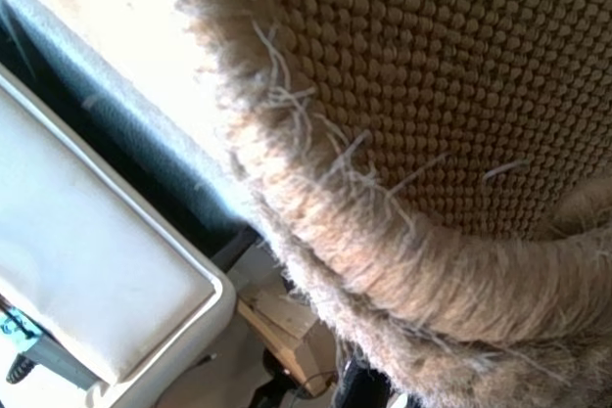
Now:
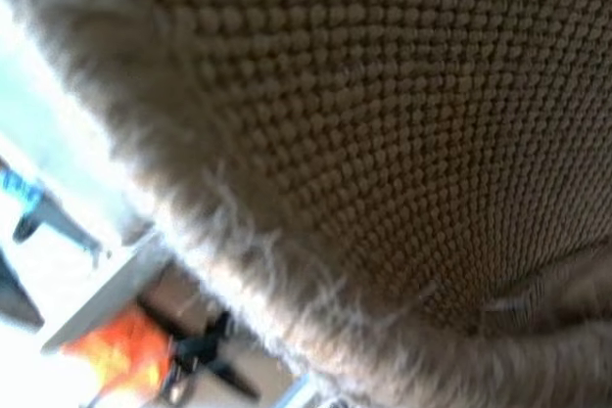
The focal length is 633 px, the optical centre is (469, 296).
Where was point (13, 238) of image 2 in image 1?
[6, 380]
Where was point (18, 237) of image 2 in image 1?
[11, 379]
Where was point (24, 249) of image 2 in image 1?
[17, 391]
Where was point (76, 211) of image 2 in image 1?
[73, 351]
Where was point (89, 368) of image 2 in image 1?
out of view
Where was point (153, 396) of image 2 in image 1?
out of view
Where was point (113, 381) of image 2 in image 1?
out of view
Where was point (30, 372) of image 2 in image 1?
out of view
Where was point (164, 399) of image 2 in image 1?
out of view
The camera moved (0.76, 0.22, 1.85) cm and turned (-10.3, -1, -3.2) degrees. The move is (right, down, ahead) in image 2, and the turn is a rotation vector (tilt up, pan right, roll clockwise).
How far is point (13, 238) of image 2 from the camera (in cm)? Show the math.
Match in image 1: (6, 380)
Lens distortion: too large to triangulate
Depth: about 119.0 cm
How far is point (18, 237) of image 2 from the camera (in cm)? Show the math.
Match in image 1: (11, 379)
Lens distortion: too large to triangulate
Depth: about 117.8 cm
